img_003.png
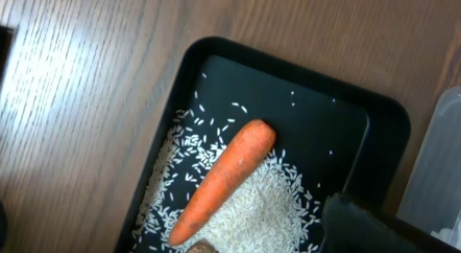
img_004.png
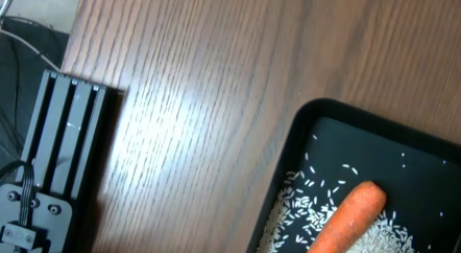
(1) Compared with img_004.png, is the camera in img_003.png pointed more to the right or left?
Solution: right
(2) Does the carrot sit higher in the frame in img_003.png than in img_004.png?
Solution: yes
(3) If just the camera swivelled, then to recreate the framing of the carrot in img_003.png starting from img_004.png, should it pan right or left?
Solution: right
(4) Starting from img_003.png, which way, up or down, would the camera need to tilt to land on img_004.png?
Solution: up
